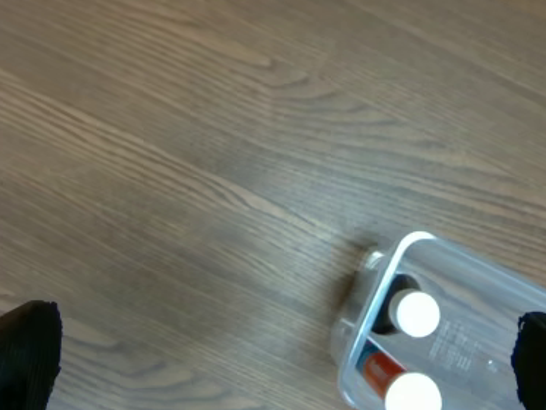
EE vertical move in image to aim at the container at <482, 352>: Down
